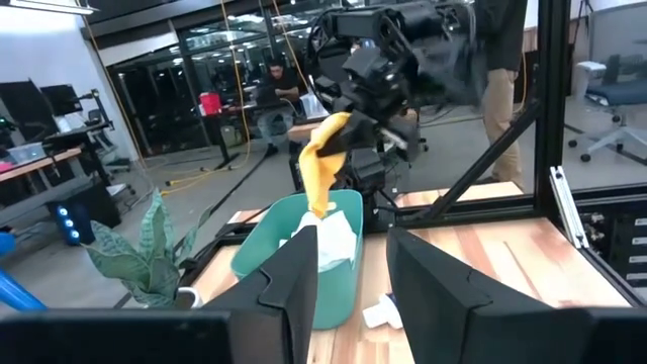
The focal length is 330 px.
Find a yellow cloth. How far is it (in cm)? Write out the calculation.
Pixel: (319, 168)
Edges: (300, 153), (340, 167)
Span in the image = sqrt((340 - 300)^2 + (167 - 153)^2) = 42 px
Actual span: about 5.8 cm
Distance = focal length * actual span / span in the image = 330 * 5.8 / 42 = 45.6 cm
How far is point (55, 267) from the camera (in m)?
2.78
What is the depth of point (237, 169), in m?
4.29
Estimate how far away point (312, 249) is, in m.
0.09
